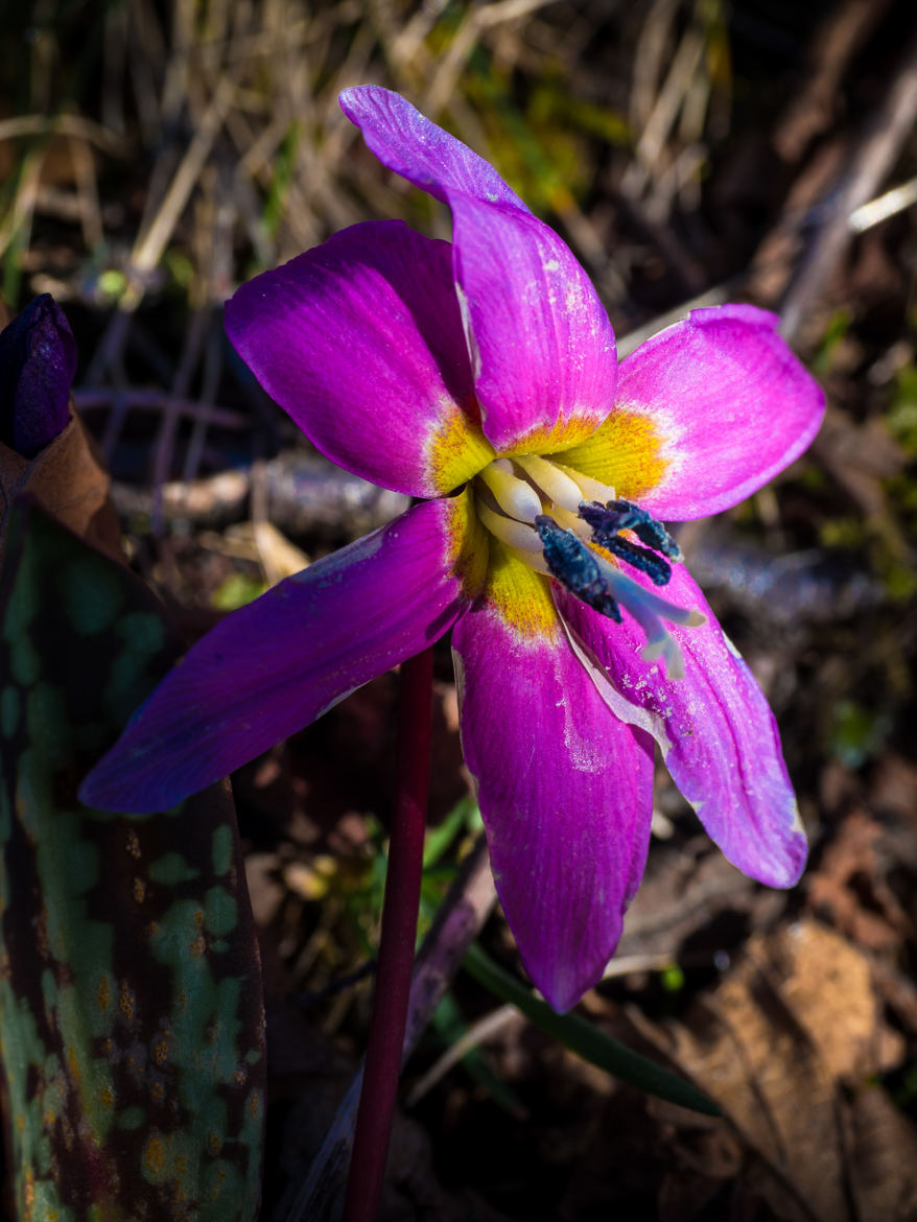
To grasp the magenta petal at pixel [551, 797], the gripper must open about 1.1 cm.
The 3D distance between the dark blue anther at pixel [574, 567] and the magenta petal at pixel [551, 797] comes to 1.4 cm.
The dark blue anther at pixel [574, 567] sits 8.5 cm from the camera.
